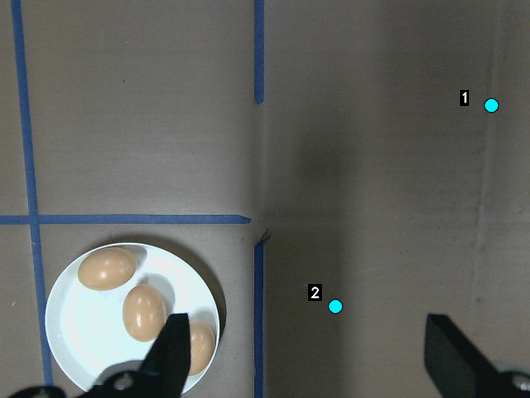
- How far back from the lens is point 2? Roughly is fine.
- about 42 centimeters
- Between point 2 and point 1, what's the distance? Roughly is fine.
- about 26 centimeters
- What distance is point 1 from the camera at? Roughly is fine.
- about 38 centimeters
